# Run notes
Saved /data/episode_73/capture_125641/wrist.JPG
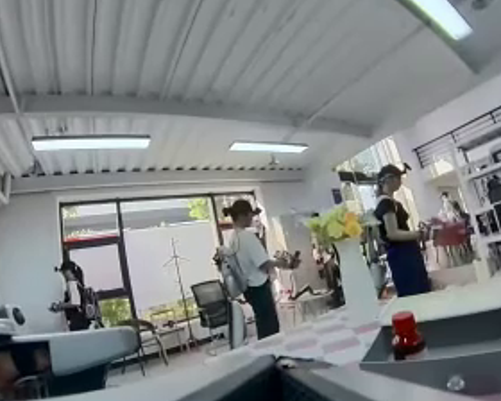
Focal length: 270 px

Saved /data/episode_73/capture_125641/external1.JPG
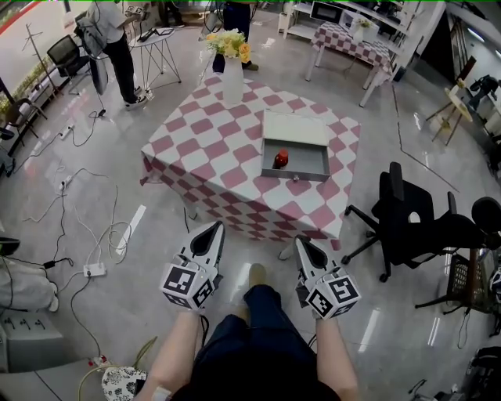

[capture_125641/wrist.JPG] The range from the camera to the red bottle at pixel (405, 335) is 0.29 meters.
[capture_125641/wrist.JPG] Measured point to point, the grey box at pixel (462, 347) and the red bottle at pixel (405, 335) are 0.14 meters apart.
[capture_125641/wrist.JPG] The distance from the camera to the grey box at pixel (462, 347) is 0.31 meters.
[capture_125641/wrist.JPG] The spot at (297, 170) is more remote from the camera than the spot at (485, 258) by 2.72 meters.
